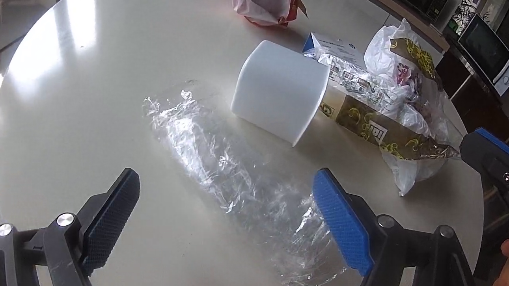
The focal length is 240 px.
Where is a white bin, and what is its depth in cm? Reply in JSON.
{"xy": [277, 95], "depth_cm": 16.8}
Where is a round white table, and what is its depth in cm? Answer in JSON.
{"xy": [112, 36], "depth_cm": 23.8}
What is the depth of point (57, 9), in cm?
25.5
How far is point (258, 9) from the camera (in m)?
0.288
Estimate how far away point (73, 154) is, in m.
0.143
